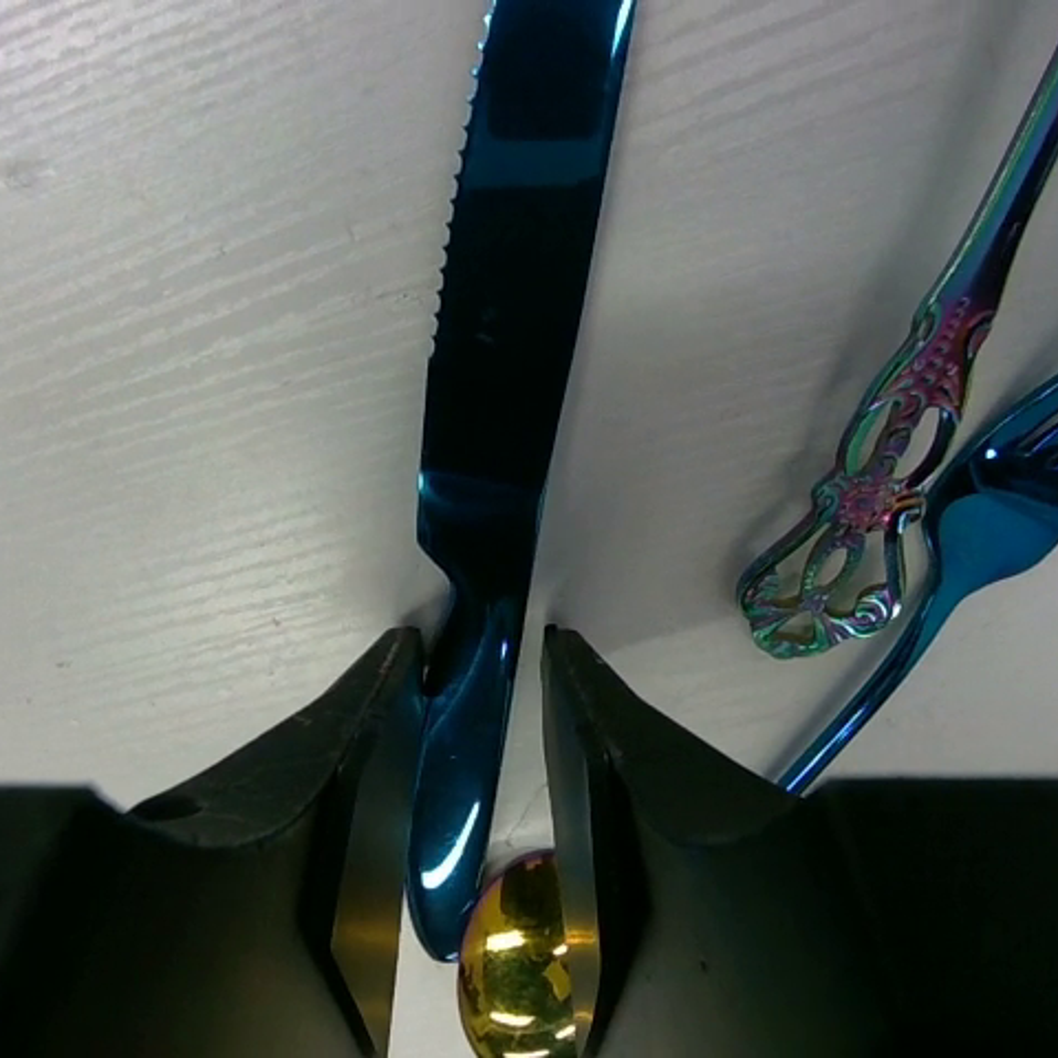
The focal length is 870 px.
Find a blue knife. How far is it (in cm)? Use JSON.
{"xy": [554, 54], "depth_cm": 10.4}
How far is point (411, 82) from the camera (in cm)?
10.7
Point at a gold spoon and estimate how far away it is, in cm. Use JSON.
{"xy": [514, 981], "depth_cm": 17.7}
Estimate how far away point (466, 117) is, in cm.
10.9
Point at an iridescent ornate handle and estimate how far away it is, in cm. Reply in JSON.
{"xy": [862, 501], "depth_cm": 12.7}
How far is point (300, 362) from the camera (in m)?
0.12
